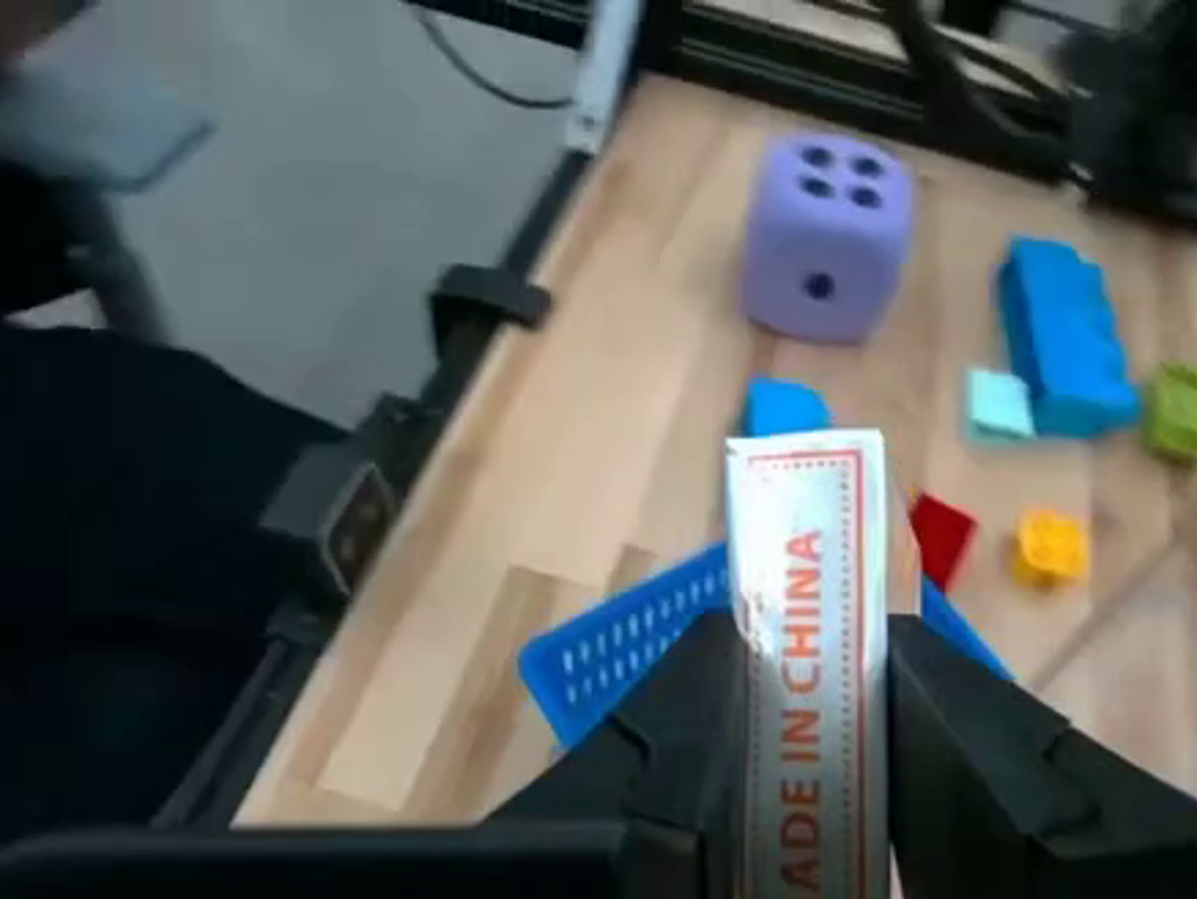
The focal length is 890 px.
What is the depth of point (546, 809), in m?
0.061
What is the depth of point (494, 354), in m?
0.455
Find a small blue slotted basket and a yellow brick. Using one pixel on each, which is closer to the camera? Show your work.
Small blue slotted basket: pixel (595, 656), depth ≈ 32.2 cm
Yellow brick: pixel (1050, 560), depth ≈ 41.6 cm
Depths: 32.2 < 41.6
Answer: small blue slotted basket
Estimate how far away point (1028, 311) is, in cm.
50.0
